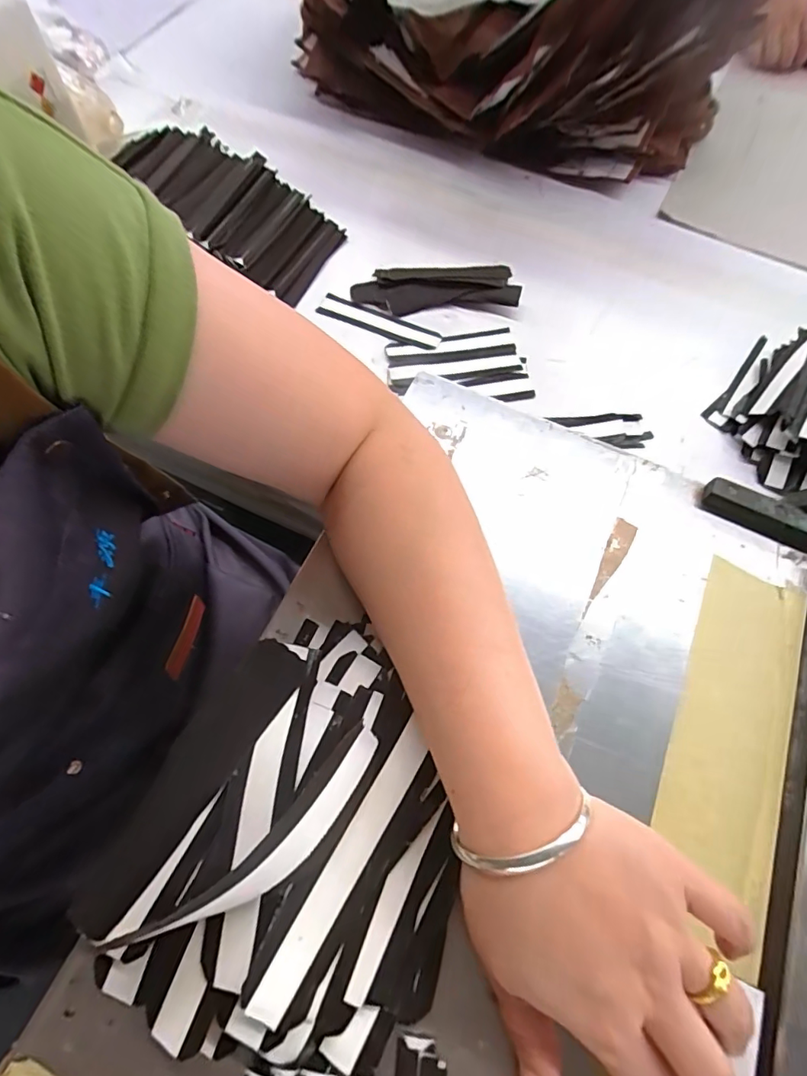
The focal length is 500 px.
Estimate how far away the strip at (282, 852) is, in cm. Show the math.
Edge pixels: (113, 955), (372, 734)
Physical size ≈ 13.8 cm
Apparent size = √((372 − 113)² + (955 − 734)²) = 340 px
Distance = focal length × physical size / apparent size = 500 × 13.8 / 340 = 20.3 cm
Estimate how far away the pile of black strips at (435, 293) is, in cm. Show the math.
Edge pixels: (350, 293), (522, 289)
Physical size ≈ 19.5 cm
Apparent size = √((522 − 350)² + (293 − 289)²) = 172 px
Distance = focal length × physical size / apparent size = 500 × 19.5 / 172 = 56.7 cm
